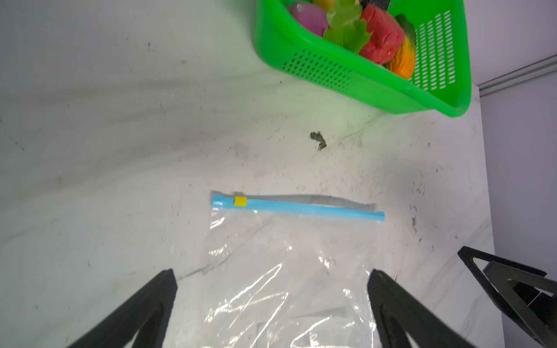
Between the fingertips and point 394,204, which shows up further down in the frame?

The fingertips

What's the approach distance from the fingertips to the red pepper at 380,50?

263 mm

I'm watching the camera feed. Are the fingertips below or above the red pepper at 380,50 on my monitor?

Below

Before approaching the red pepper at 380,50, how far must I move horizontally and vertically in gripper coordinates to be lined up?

Right 158 mm, up 107 mm

